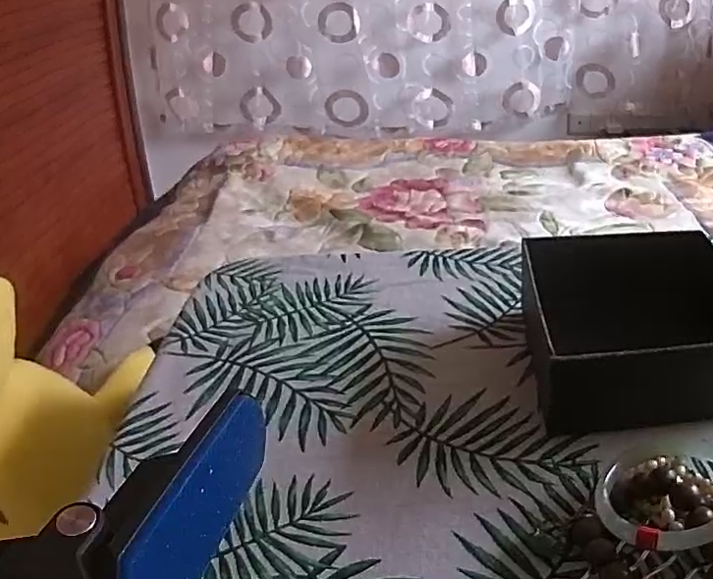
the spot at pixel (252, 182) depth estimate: 1.34 m.
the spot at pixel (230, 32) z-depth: 2.06 m.
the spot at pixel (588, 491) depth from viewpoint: 0.27 m.
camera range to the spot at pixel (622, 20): 1.88 m.
